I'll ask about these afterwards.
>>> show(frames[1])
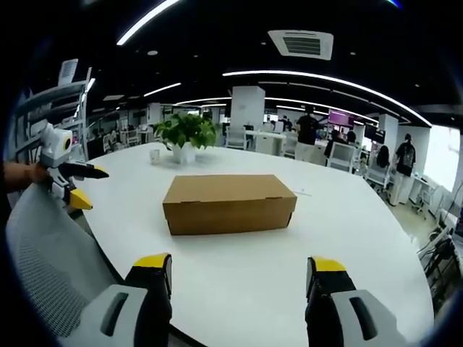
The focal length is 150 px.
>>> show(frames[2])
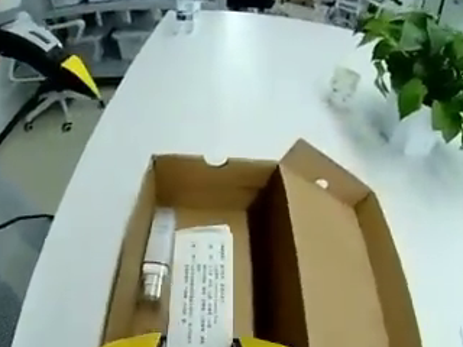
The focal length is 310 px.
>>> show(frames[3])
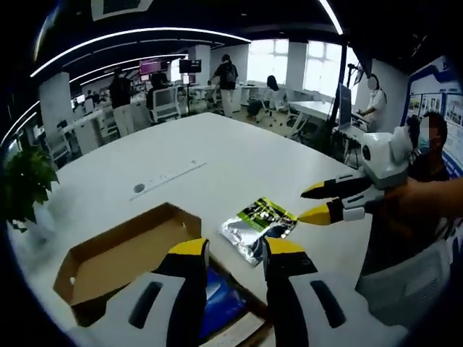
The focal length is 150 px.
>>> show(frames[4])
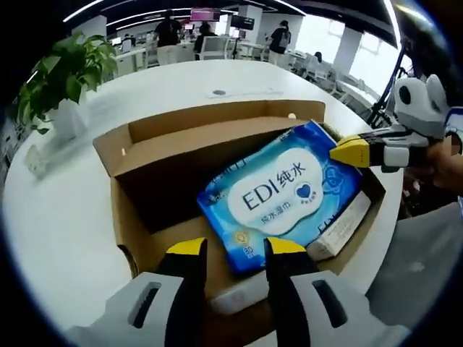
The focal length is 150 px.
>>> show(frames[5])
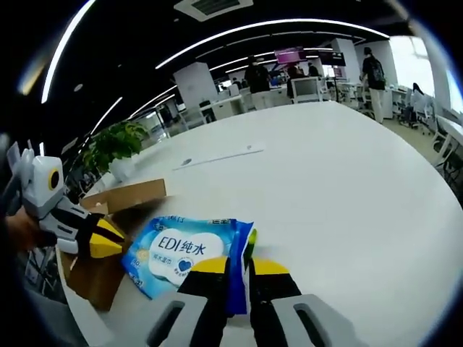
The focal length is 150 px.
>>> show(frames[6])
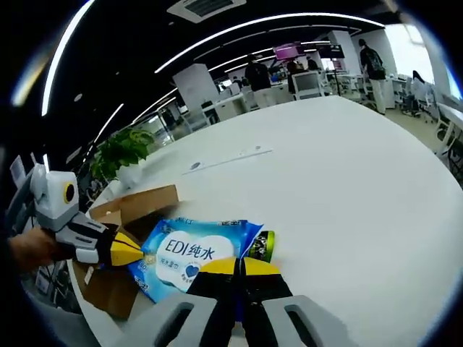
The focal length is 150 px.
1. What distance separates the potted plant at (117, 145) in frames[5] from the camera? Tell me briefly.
Roughly 52.9 cm.
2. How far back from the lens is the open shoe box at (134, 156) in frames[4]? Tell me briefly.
It's 14.7 cm away.
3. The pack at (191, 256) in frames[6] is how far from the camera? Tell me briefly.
Roughly 14.7 cm.
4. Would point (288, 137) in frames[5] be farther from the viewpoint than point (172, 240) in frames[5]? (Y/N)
Y
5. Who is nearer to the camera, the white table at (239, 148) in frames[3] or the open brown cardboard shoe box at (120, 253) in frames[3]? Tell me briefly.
The open brown cardboard shoe box is closer to the camera.
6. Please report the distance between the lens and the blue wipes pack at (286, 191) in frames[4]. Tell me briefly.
Around 14.4 cm.
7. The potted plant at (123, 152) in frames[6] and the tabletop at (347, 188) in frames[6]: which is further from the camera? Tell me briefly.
The farther one is the potted plant.
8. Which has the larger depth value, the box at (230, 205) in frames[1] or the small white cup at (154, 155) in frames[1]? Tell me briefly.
The small white cup is more distant.
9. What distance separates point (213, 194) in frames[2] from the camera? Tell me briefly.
I'd say 39.2 cm.
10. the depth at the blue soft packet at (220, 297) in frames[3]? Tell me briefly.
About 15.6 cm.
